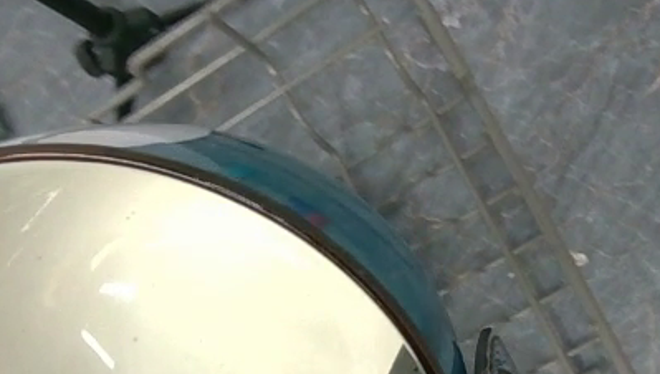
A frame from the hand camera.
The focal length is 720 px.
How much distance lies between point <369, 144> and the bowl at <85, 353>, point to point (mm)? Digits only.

267

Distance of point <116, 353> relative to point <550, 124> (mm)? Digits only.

271

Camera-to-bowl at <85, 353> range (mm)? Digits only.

156

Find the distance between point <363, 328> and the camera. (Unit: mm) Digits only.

151

